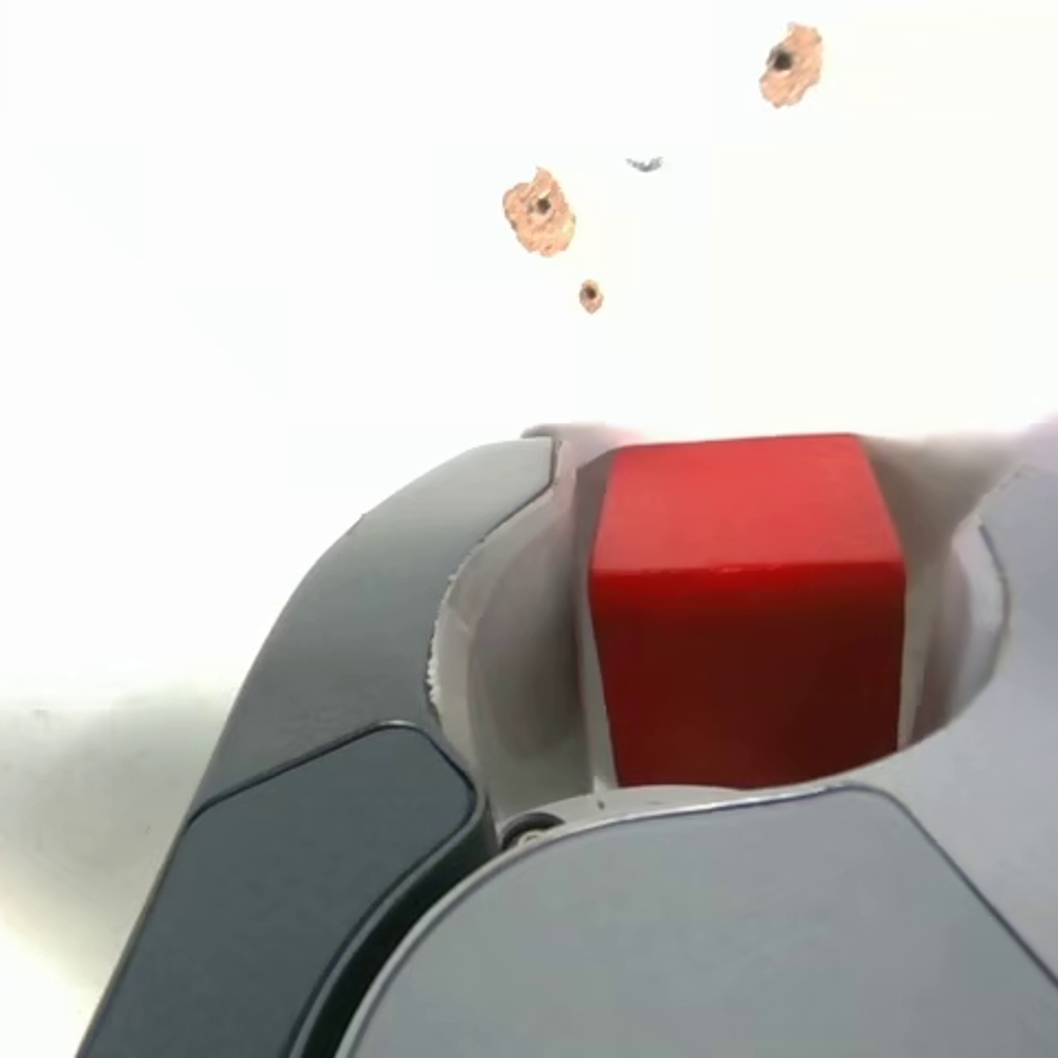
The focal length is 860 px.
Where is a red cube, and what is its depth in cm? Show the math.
Location: (743, 556)
Endpoints: (590, 624), (903, 602)
Apparent size = sqrt((903 - 590)**2 + (624 - 602)**2) = 314 px
Real size ~ 3.9 cm
Distance from the camera = focal length * real size / apparent size = 860 * 3.9 / 314 = 10.7 cm
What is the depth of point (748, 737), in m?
0.117
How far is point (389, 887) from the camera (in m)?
0.062
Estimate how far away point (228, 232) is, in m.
0.132
